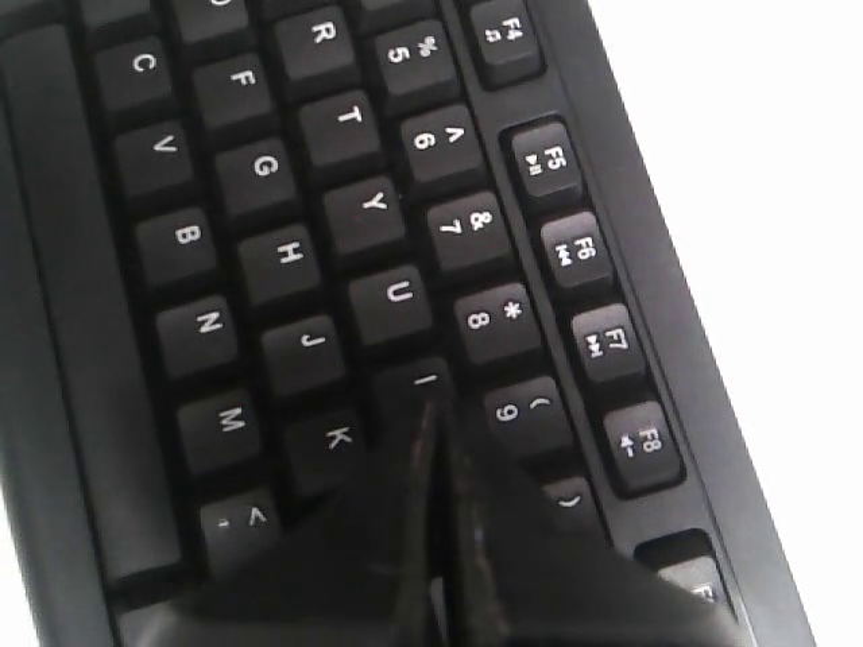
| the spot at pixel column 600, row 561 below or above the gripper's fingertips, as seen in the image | below |
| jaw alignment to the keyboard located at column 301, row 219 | 1.1 inches to the left; 1.6 inches up |
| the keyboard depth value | 5.4 inches |
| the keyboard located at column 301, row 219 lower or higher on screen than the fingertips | higher |
